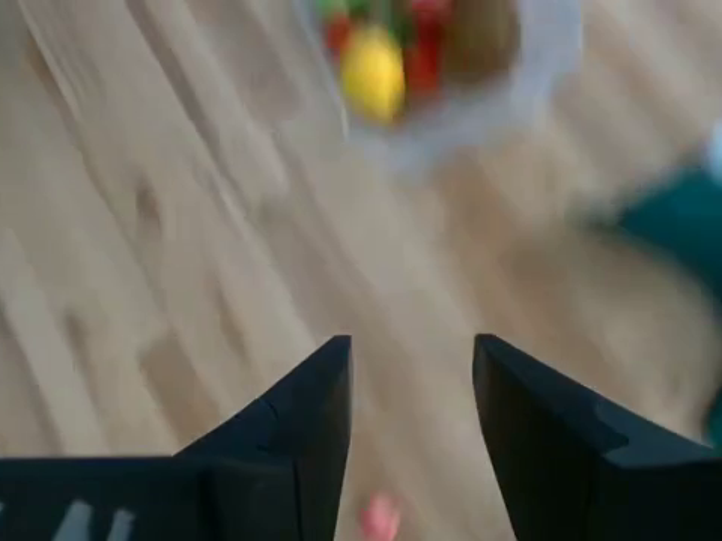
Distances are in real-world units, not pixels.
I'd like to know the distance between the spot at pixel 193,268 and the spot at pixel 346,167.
approximately 145 millimetres
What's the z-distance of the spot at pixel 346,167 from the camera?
approximately 376 millimetres
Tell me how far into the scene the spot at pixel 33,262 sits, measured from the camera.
approximately 415 millimetres
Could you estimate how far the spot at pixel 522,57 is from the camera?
approximately 355 millimetres
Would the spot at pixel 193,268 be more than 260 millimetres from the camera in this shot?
yes
